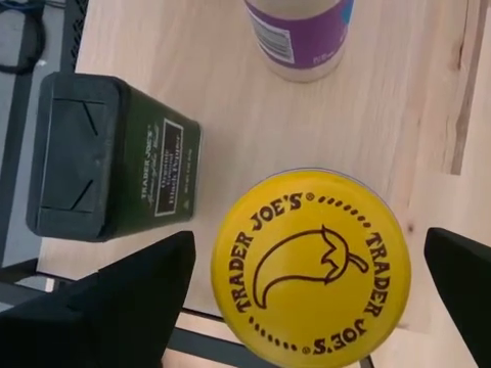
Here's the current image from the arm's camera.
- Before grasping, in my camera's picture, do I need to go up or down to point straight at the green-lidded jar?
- Up
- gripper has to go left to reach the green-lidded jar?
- Yes
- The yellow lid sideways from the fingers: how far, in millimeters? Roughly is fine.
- 4 mm left
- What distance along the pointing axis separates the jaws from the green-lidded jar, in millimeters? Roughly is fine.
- 14 mm
